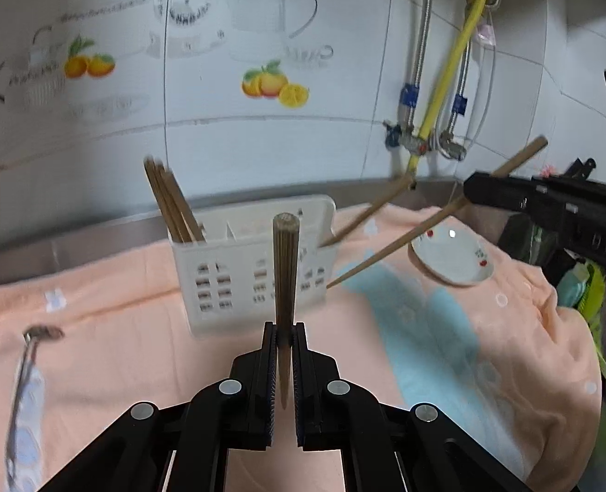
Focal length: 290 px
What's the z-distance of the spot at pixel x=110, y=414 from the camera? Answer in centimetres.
21.1 centimetres
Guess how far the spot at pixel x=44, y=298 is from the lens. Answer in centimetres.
28.4 centimetres
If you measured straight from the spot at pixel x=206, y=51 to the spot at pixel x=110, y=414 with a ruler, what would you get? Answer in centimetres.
43.1 centimetres
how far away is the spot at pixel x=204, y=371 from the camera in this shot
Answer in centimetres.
28.9 centimetres
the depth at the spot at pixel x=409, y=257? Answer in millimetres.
529 millimetres
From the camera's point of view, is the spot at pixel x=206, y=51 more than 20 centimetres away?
yes
